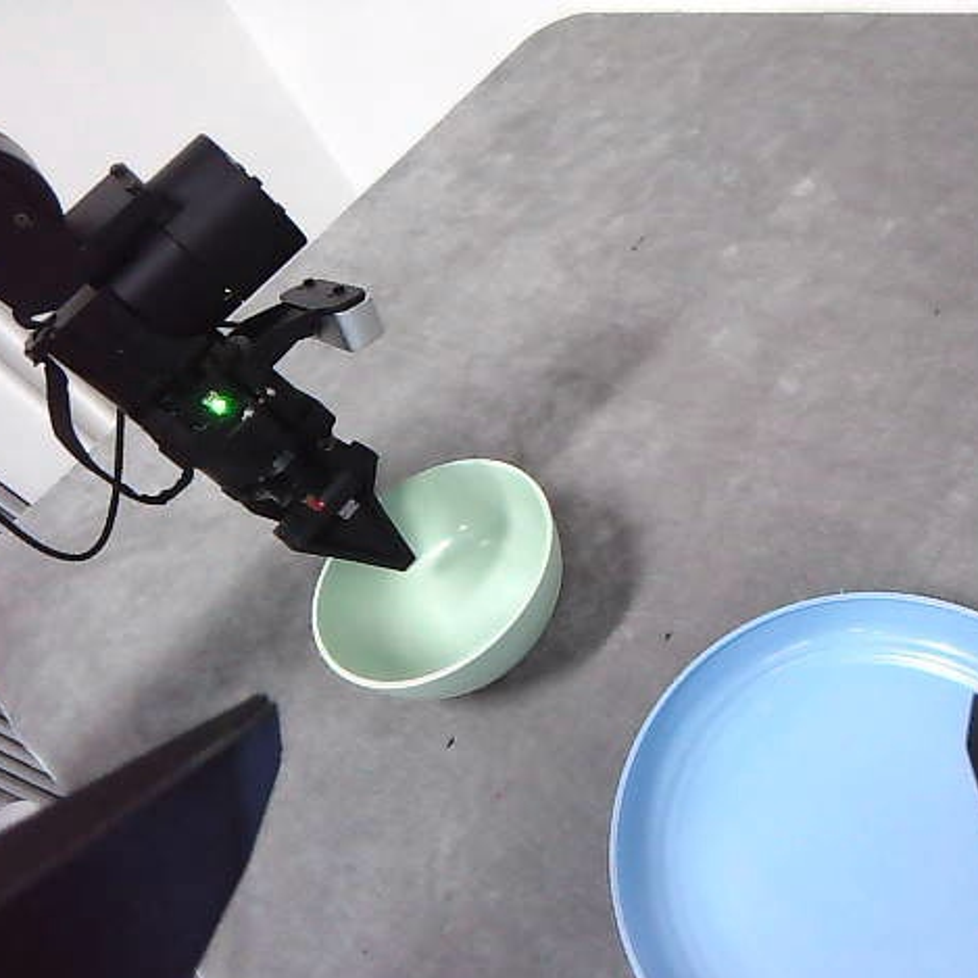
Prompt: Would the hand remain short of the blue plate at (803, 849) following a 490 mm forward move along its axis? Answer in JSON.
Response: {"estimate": false}

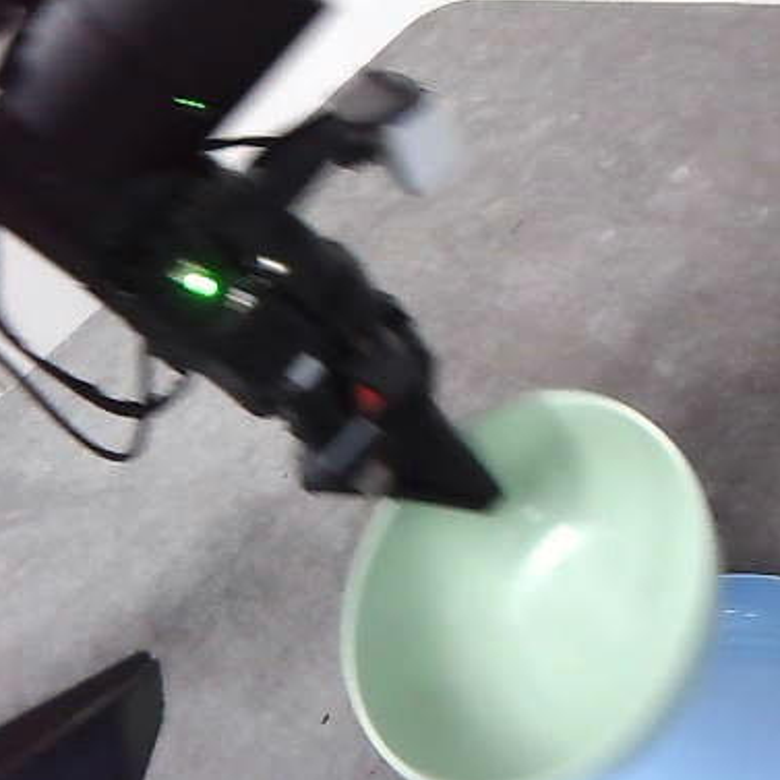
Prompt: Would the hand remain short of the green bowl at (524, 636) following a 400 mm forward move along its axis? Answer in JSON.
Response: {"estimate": false}

